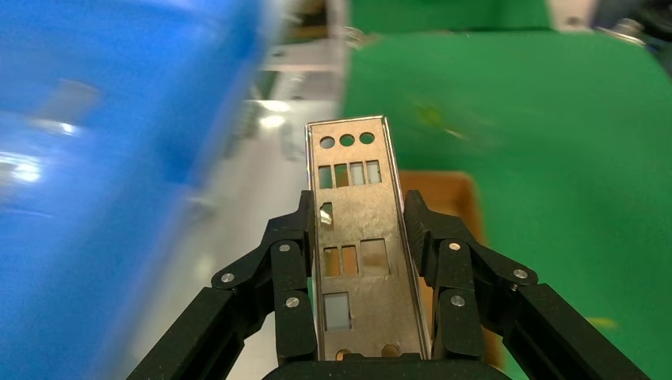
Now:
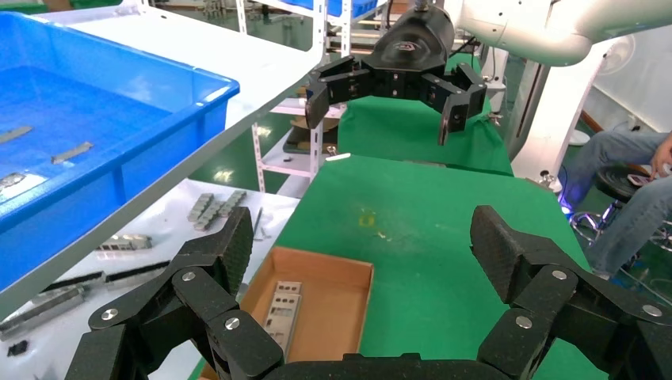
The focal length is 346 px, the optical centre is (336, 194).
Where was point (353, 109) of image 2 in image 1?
out of view
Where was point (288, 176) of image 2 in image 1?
[276, 74]
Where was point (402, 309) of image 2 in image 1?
[508, 219]
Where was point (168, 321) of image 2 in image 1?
on the gripper
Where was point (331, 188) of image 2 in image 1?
[371, 82]
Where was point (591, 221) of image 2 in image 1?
hidden
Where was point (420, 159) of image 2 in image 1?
[441, 27]
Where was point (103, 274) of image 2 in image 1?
hidden
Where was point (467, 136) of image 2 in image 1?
out of view
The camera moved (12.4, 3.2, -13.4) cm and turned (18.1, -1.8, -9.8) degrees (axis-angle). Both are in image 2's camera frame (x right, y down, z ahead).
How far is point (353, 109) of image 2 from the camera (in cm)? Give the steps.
In image 1: out of view, so can't triangulate
Depth ≈ 142.8 cm
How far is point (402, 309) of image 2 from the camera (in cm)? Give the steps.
In image 1: (508, 219)
Lens distortion: small
Corrected for the turn = (508, 219) rotated by (-18.1, 1.8, 9.8) degrees = (521, 371)
Disparity in x = 521 - 402 = 119 px
Pixels from centre = 521 - 336 = 185 px
Depth = (focal length * move right - pixels from centre * move ahead) / disparity = (346 * 12.4 - 185 * (-13.4)) / 119 = (4290.4 - (-2479)) / 119 = 6769.4 / 119 = 56.9 cm
